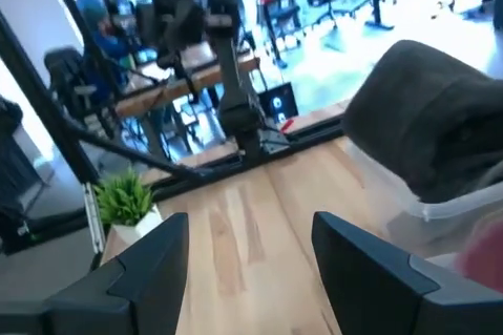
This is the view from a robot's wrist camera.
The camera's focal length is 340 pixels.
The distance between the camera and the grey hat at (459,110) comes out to 36.7 cm.
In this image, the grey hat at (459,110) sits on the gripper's right.
